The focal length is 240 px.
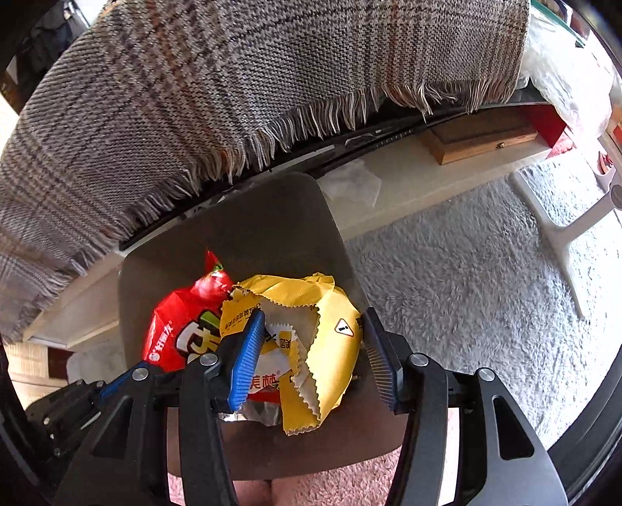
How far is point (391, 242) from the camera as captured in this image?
37.0 cm

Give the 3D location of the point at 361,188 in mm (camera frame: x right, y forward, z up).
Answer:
(81, 361, 105)

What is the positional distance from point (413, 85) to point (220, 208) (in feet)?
0.56

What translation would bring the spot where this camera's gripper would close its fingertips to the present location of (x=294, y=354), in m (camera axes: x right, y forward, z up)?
(-0.008, -0.036, -0.004)

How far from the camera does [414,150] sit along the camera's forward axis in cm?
37.2

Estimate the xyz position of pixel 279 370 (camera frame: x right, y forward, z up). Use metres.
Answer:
(-0.014, 0.101, -0.053)

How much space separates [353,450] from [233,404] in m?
0.09

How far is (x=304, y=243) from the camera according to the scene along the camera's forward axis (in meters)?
0.14

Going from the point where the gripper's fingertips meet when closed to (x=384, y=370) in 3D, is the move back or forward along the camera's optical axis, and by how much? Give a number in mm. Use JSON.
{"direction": "back", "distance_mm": 55}

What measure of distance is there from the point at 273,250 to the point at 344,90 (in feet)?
0.37

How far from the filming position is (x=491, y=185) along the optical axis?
1.214 feet

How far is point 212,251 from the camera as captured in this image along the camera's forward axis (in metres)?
0.15

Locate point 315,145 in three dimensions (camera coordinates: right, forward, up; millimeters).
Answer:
(4, 163, 81)

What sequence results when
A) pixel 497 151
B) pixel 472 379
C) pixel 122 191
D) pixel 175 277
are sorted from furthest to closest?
pixel 497 151 → pixel 175 277 → pixel 122 191 → pixel 472 379

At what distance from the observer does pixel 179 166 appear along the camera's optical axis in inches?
5.17

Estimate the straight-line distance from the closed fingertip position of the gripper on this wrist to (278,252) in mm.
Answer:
47

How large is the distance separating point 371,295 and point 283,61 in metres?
0.32

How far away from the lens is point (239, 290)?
0.425ft

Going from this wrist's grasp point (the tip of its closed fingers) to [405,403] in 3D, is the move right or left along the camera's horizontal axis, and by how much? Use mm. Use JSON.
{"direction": "right", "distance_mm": 28}

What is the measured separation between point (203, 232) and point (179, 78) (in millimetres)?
107

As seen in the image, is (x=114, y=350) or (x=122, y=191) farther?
(x=114, y=350)

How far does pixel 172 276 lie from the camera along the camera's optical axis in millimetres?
154

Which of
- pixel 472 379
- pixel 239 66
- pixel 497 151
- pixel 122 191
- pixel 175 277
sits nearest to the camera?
pixel 472 379

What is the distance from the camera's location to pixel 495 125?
32.5 cm

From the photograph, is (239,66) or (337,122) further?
(337,122)

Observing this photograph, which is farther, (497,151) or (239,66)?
(497,151)

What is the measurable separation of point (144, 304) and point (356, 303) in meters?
0.16
